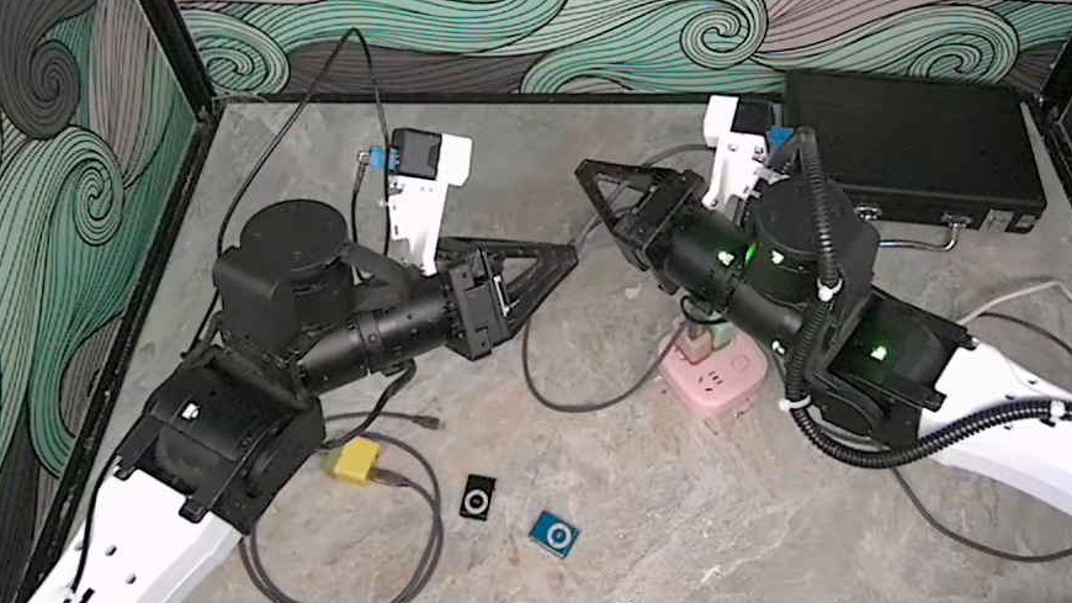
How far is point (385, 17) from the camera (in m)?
1.195
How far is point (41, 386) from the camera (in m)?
0.922
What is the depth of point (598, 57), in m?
1.216
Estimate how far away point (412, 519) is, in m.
0.874
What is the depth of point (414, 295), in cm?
55.7
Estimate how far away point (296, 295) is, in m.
0.479
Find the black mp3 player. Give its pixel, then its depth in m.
(477, 500), 0.873 m
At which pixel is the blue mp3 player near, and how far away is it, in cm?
(553, 533), 85.2 cm
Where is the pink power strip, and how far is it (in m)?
(716, 386), 0.931 m
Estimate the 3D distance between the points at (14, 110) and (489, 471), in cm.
59.1
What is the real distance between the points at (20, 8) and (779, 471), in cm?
88.8
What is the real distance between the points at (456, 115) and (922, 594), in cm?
78.5
